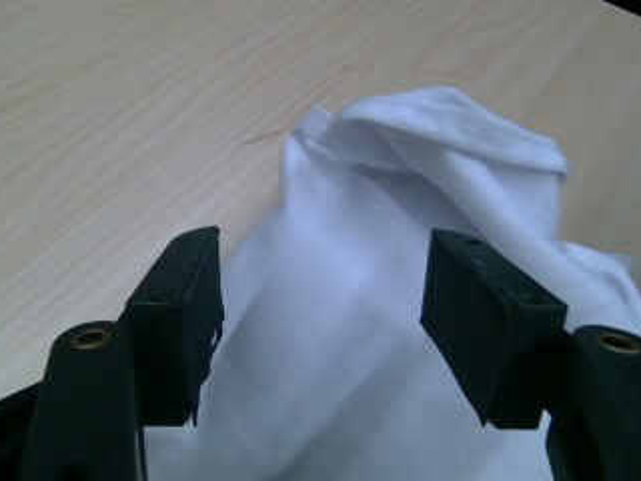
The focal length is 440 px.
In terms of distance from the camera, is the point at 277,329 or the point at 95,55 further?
the point at 95,55

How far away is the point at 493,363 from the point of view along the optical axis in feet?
0.259

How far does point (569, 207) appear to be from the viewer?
0.260 meters

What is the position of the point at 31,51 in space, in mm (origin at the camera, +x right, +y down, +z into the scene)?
(-187, -123, 264)

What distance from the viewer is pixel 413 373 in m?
0.188

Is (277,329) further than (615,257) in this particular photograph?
No

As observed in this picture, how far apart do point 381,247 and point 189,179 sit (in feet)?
0.353

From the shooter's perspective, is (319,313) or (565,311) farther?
(319,313)

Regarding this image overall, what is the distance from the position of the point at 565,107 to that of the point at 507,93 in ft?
0.133

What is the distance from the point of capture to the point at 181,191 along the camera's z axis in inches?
8.80

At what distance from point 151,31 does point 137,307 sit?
28.8cm

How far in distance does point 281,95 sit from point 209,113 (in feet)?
0.160

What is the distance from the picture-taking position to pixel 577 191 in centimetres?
26.8

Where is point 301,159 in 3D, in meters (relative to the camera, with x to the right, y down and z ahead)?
(-0.011, -0.045, 0.240)

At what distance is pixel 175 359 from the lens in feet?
0.234

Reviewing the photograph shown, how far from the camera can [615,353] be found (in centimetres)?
6.8

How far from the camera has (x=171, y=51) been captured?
0.283 metres
